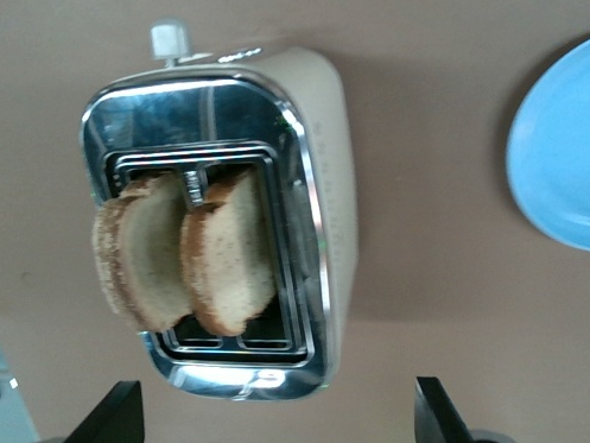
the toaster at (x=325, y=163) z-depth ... 29.7 centimeters
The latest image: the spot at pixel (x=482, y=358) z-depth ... 51.3 centimeters
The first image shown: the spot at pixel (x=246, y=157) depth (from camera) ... 27.2 centimeters
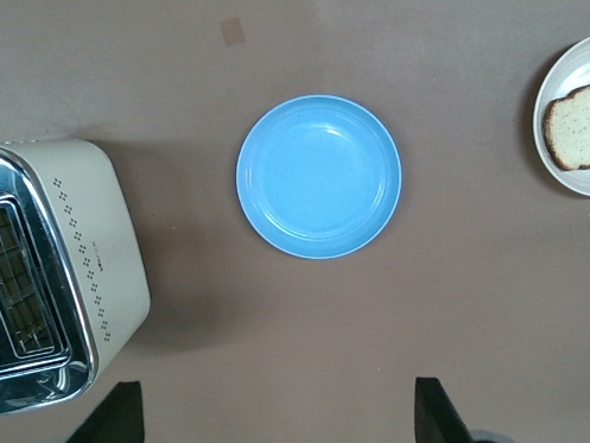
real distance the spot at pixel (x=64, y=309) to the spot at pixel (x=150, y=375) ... 24.9 centimeters
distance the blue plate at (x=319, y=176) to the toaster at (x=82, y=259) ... 28.0 centimeters
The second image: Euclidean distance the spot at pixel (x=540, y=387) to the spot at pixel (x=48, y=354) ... 61.9 centimeters
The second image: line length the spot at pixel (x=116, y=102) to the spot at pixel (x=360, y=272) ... 37.1 centimeters
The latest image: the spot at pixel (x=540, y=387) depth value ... 63.4 centimeters
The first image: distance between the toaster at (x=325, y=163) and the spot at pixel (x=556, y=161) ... 23.8 centimeters
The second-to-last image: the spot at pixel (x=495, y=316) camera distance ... 48.6 centimeters
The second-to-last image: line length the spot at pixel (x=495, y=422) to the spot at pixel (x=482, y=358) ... 9.9 centimeters
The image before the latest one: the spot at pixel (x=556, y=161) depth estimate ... 40.0 centimeters
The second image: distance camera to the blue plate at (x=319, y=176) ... 56.9 centimeters
